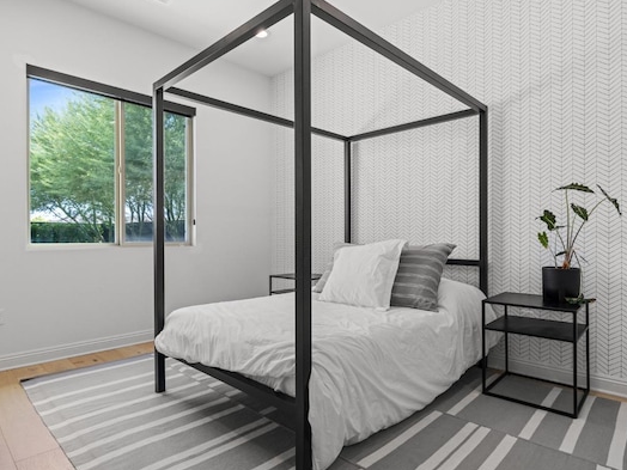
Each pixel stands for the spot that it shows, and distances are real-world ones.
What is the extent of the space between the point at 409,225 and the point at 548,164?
3.44 feet

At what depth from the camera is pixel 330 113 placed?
3.94 m

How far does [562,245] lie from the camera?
2513mm

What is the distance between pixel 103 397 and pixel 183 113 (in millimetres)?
2586

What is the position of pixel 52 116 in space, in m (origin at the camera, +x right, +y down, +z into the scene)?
(-2.05, -0.93, 3.14)

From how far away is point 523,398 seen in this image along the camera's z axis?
229 centimetres

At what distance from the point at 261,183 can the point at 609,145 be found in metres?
3.07

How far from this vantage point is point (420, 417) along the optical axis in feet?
6.68

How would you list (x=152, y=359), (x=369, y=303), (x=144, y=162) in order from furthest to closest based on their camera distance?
(x=144, y=162)
(x=152, y=359)
(x=369, y=303)

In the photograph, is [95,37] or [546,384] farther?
[95,37]

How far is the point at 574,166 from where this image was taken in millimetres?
2531

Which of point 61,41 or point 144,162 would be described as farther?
point 144,162

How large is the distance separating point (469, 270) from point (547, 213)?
0.76m

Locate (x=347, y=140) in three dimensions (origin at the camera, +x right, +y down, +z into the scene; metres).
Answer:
(0.30, -0.84, 3.62)

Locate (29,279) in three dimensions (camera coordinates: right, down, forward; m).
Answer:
(-2.04, 0.32, 2.86)

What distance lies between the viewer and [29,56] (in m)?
2.86

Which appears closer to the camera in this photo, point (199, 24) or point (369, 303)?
point (369, 303)

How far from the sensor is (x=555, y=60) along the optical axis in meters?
2.61

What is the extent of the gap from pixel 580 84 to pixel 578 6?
48 cm

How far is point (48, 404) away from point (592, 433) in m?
2.76

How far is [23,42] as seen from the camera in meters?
2.84

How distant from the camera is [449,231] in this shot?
3074 mm

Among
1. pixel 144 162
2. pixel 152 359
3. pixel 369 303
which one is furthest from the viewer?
pixel 144 162
